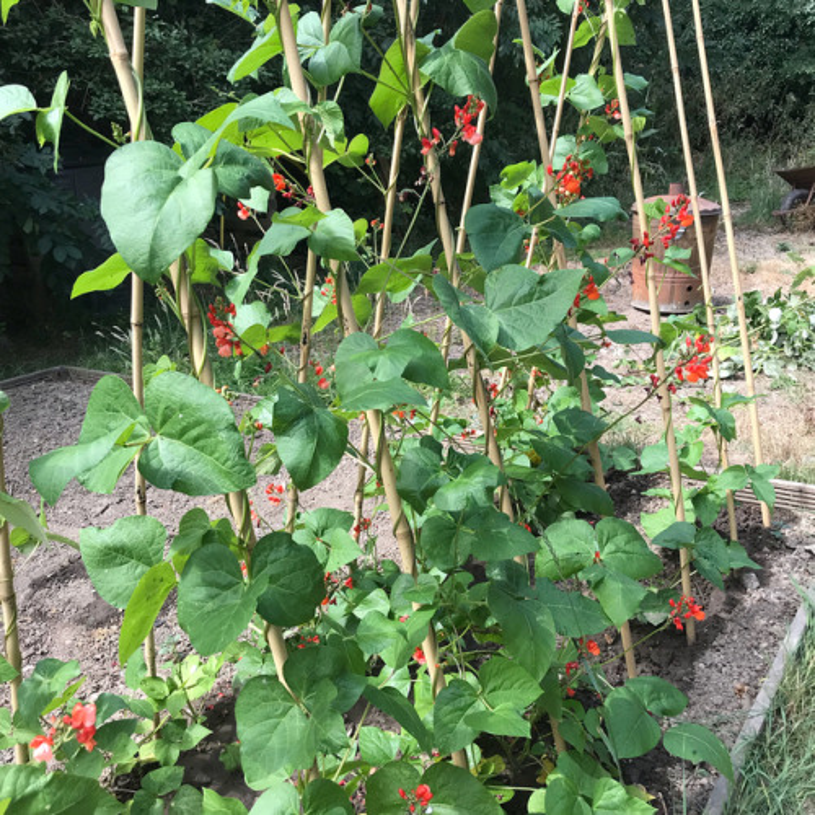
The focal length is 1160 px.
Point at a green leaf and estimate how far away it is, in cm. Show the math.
Position in the image: (154, 206)
Edge pixels: (152, 142), (157, 281)
Span in pixels = sqrt((157 - 152)^2 + (281 - 142)^2) = 139 px
True span: about 12.1 cm
Distance from the camera = focal length * true span / span in pixels = 1160 * 12.1 / 139 = 101.0 cm
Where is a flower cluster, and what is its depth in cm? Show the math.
Position in the image: (69, 724)
Edge pixels: (33, 753), (95, 714)
Span in pixels = sqrt((95 - 33)^2 + (753 - 714)^2) = 73 px
True span: about 7.5 cm
Distance from the camera = focal length * true span / span in pixels = 1160 * 7.5 / 73 = 119.2 cm
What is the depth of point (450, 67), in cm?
131.5
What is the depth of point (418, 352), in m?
1.209
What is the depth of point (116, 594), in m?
1.239
